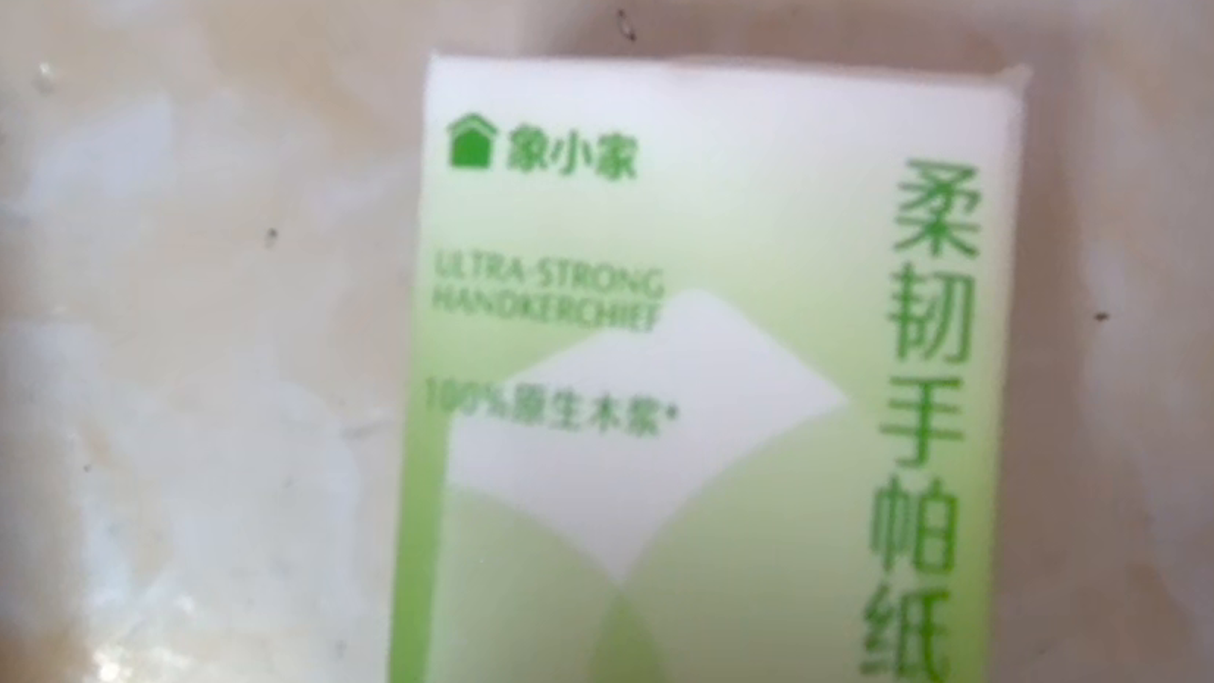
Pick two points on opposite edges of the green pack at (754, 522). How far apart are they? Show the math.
True size ≈ 4.9 cm
Edges: (402, 499), (992, 538)
Size in the image = sqrt((992 - 402)^2 + (538 - 499)^2) = 591 px
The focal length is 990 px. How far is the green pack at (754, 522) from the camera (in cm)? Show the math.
Distance from the camera = focal length * true size / size in the image = 990 * 4.9 / 591 = 8.2 cm
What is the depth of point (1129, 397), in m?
0.110
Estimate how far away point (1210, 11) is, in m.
0.112
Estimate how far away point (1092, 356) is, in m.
0.110
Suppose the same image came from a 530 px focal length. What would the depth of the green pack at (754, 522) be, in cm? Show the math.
Distance from the camera = focal length * true size / size in the image = 530 * 4.9 / 591 = 4.4 cm
